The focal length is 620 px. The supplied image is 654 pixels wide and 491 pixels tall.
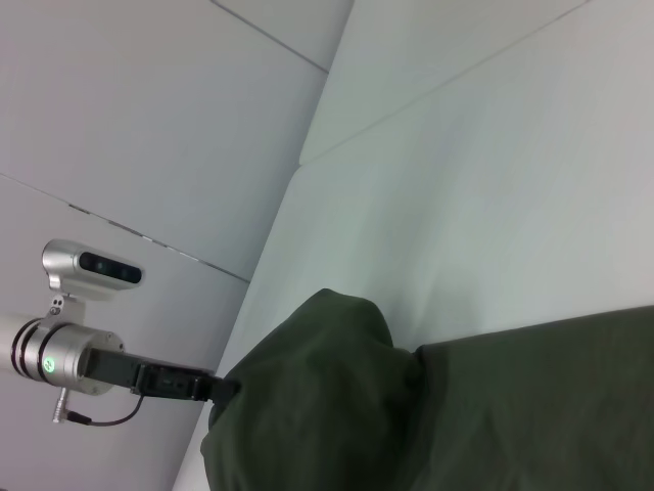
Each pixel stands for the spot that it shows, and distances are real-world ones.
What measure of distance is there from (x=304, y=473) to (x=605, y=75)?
353 mm

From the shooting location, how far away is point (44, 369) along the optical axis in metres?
0.552

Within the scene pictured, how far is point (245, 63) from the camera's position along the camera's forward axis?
1101mm

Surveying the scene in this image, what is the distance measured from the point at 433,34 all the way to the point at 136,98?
20.05 inches

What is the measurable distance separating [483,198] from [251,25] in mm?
733

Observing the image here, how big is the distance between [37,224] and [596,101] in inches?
32.11

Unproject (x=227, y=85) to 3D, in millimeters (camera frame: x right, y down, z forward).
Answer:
(-185, -285, 1085)

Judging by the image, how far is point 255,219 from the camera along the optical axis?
3.618ft

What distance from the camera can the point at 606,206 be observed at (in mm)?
401

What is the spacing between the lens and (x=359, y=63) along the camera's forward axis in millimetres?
999

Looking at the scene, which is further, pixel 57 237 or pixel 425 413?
pixel 57 237

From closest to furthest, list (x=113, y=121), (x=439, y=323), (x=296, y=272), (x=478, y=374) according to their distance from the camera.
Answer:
(x=478, y=374) → (x=439, y=323) → (x=296, y=272) → (x=113, y=121)

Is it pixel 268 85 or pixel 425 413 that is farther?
pixel 268 85

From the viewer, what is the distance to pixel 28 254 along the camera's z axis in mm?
945

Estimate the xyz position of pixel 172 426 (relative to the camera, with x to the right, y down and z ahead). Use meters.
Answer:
(-0.265, 0.292, 1.026)

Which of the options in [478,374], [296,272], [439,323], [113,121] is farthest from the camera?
[113,121]

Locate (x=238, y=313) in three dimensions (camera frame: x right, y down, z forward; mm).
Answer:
(-165, 113, 1081)

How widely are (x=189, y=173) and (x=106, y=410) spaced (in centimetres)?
40.6

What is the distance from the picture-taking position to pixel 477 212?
1.722 ft

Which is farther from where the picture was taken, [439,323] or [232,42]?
[232,42]

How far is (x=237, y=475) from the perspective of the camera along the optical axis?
1.339ft

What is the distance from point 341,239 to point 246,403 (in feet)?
1.151

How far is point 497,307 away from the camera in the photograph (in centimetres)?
45.2
